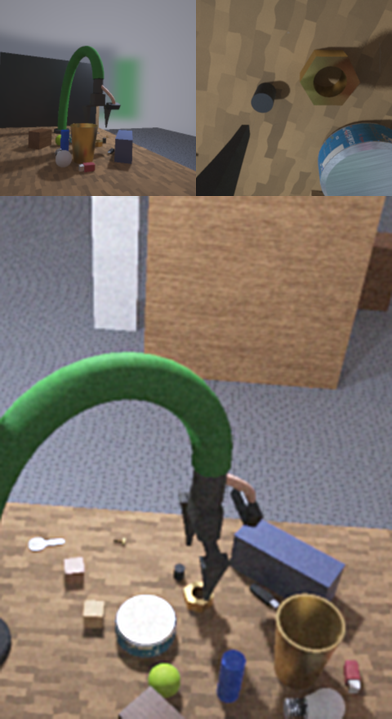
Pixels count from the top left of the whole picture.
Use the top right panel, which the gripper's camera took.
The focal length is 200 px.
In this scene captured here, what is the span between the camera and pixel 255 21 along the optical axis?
14.8 centimetres

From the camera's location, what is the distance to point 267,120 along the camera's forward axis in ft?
0.612

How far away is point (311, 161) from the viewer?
0.208 metres

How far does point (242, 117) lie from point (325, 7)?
117 millimetres

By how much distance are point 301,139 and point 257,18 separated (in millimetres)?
115

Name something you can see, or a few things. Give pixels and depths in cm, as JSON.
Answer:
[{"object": "cap", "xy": [263, 98], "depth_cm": 15.2}, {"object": "can", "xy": [366, 164], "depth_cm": 16.2}, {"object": "nut", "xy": [335, 90], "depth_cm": 15.9}]

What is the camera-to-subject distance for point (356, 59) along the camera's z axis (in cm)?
15.9

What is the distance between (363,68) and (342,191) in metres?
0.108

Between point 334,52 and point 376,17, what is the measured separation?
3.9cm

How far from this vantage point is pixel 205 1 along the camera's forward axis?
14.3cm

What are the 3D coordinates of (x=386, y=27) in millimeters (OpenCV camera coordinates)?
(69, -53, 148)

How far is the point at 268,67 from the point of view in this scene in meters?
0.164

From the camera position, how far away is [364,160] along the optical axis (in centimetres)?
16.0

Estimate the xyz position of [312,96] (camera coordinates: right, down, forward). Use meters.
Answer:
(0.014, -0.001, 0.152)

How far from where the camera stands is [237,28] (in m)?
0.151
